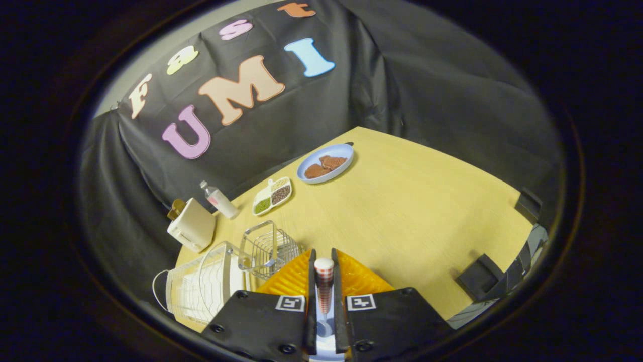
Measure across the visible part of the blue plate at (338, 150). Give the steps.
Actual span ≈ 20.8 cm
Opposite edges: (298, 177), (353, 150)
Apparent span = √((353 - 298)² + (177 - 150)²) = 61 px
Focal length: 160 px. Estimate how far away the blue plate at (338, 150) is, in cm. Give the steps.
Distance = focal length · actual span / apparent span = 160 · 20.8 / 61 = 54.6 cm
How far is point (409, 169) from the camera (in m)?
0.345
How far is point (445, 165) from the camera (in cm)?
29.7
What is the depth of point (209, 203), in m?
0.878
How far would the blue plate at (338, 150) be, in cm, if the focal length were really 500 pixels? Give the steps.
Distance = focal length · actual span / apparent span = 500 · 20.8 / 61 = 170.5 cm
